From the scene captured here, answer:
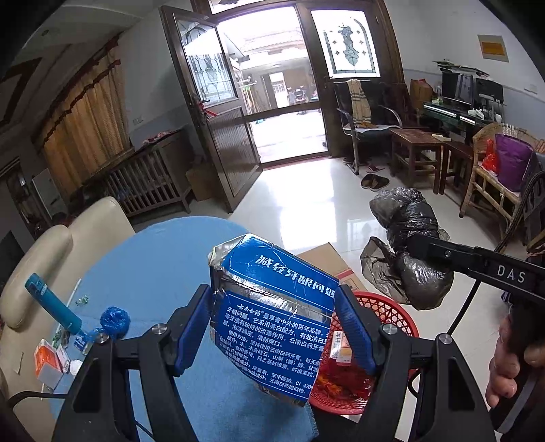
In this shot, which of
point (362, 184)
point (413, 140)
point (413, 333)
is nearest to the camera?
point (413, 333)

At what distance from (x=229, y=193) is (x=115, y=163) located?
4.657 feet

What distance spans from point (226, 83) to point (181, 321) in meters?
2.302

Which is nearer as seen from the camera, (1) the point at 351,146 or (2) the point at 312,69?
(2) the point at 312,69

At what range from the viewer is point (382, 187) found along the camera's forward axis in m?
1.663

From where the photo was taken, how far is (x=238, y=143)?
2.030m

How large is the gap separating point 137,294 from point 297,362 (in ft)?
1.726

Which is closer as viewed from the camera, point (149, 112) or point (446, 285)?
point (446, 285)

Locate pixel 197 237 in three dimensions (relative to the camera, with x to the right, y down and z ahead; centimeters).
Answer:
(-22.1, 1.2, 59.3)

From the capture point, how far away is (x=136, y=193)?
2.040m

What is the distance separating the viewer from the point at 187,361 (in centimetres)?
6.9

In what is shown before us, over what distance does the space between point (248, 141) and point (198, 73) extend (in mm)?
1048

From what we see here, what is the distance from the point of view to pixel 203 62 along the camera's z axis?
133.9 centimetres

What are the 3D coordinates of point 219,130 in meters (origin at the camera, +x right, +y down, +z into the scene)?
(-0.470, -0.931, 1.674)

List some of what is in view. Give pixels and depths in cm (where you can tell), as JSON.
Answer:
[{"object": "blue box", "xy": [273, 320], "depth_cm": 9.9}, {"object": "cream sofa", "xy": [58, 238]}, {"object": "orange-white pack", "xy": [46, 362]}, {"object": "blue crumpled wrapper", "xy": [115, 320], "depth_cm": 33.4}, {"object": "red basket", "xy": [392, 306]}, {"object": "bench", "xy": [160, 258], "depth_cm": 55.4}]

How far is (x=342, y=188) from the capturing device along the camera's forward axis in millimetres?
1823

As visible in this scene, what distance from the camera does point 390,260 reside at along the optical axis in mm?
156

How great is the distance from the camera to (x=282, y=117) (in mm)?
2415
